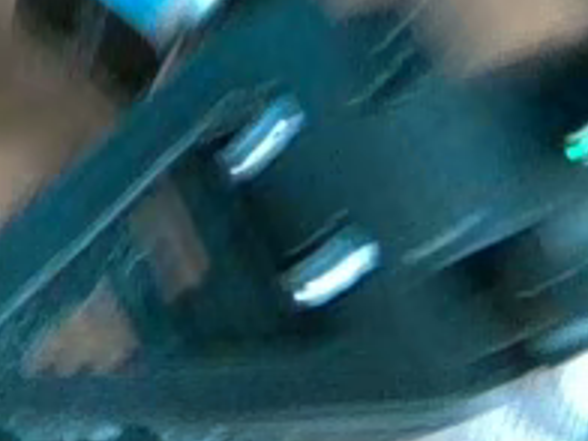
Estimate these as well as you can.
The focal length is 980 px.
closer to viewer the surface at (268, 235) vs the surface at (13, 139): the surface at (268, 235)
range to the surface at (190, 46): 19.8 cm
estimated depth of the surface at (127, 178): 14.3 cm
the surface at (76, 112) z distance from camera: 53.8 cm
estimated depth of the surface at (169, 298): 16.3 cm
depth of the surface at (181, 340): 16.3 cm
